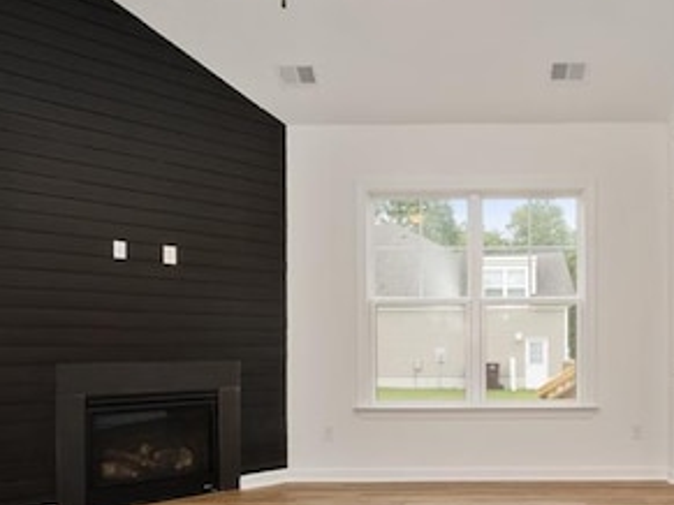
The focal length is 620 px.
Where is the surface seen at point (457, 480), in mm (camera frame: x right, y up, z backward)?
(945, -1801, -4652)

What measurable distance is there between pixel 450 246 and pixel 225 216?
5.74 feet

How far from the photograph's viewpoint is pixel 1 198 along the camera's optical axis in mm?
4117

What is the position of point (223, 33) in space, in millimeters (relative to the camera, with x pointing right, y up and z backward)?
(-690, 1416, -4679)

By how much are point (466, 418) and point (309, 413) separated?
1.27 m

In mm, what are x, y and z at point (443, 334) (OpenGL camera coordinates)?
(890, -682, -5049)

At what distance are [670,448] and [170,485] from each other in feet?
12.3

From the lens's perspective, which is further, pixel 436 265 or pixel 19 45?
pixel 436 265

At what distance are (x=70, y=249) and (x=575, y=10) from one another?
11.5 feet

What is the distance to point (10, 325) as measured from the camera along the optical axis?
406 centimetres

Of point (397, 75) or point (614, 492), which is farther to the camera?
point (397, 75)

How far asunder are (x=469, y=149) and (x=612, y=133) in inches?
45.5

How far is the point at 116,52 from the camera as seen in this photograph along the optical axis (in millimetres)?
4638

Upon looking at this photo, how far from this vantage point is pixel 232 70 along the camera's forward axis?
4967mm

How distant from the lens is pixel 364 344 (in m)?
5.06

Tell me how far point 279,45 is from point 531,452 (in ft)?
11.5

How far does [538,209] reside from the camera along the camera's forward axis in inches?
198

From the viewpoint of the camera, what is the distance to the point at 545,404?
467 centimetres

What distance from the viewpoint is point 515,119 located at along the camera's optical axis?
499 centimetres

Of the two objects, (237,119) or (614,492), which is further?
(237,119)

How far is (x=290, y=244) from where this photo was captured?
5.26 metres
